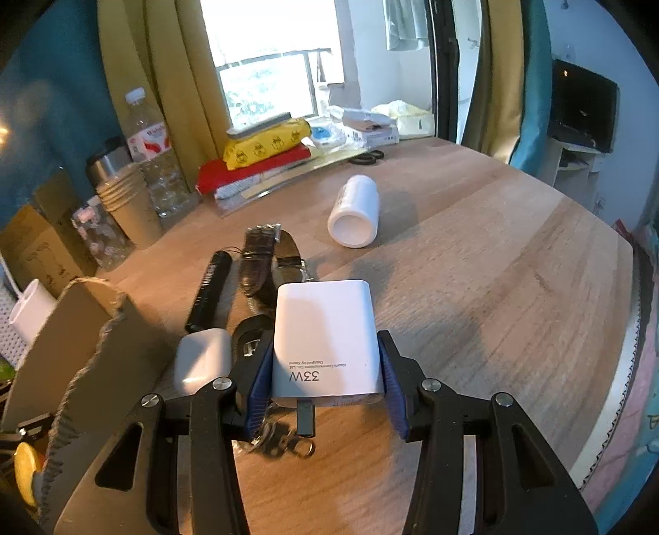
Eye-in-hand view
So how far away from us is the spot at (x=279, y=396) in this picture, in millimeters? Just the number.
90
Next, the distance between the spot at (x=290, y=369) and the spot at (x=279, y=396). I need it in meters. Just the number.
0.012
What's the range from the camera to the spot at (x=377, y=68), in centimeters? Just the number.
171.0
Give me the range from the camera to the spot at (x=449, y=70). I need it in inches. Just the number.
24.8
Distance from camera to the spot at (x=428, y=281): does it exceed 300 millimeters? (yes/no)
no
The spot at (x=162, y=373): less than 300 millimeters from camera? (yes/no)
yes
